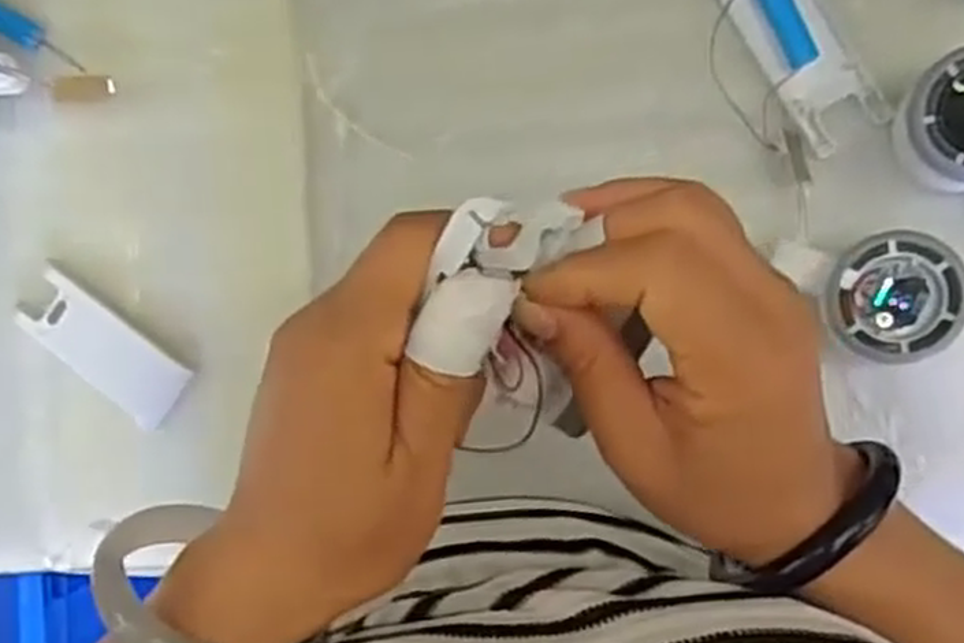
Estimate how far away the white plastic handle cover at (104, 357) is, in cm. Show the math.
Opposite edges: (32, 291), (176, 406)
Real size: about 9.9 cm
Size in the image = sqrt((176 - 32)^2 + (406 - 291)^2) = 184 px
Focal length: about 1040 px
Distance from the camera = focal length * real size / size in the image = 1040 * 9.9 / 184 = 56.0 cm
